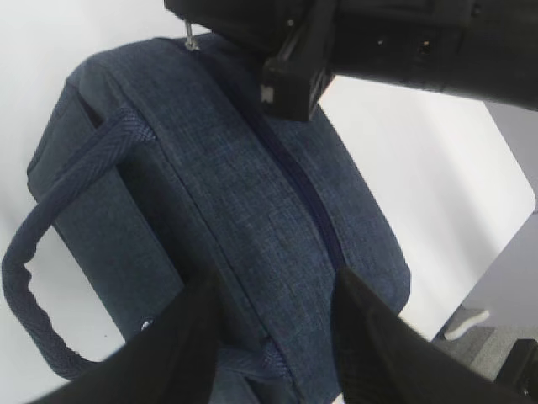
| the zipper @ (294, 172) from gripper fingertips | 9 centimeters |
